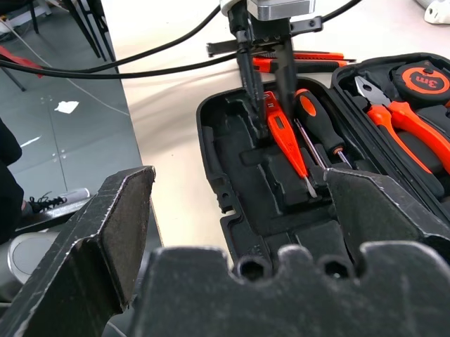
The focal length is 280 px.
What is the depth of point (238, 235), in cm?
20.2
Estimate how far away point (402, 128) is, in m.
0.260
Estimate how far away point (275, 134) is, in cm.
25.6
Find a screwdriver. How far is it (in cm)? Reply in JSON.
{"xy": [278, 124], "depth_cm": 26.0}
